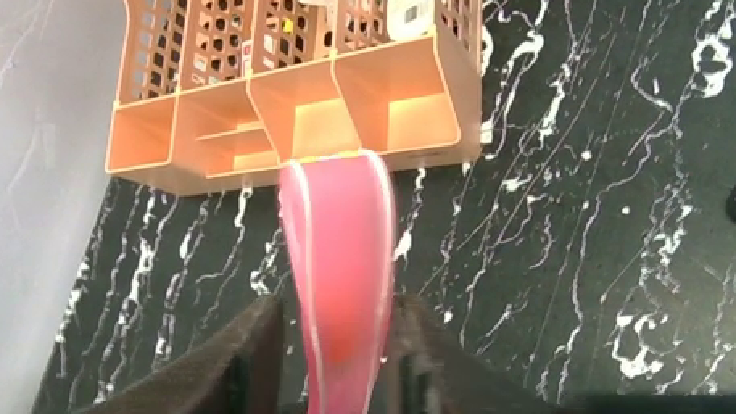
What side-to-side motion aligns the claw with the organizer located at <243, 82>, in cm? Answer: left: 8.6
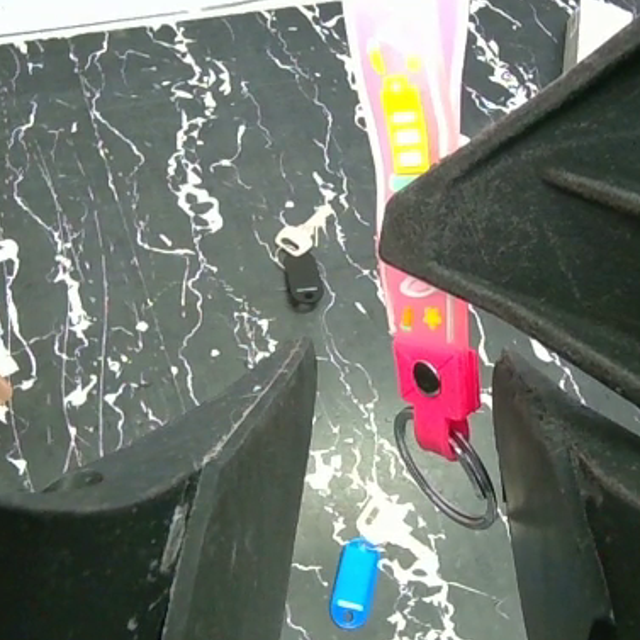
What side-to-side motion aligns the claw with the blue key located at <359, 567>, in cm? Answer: left: 2.7
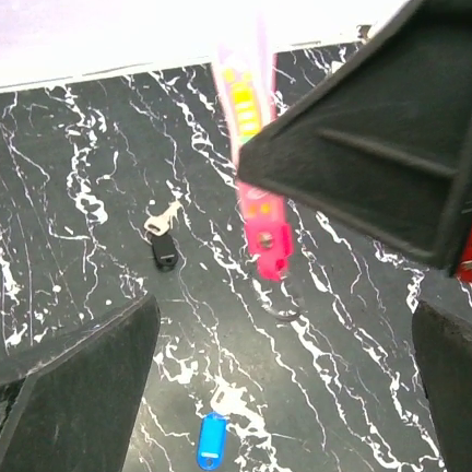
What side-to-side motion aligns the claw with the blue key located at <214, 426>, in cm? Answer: left: 6.5
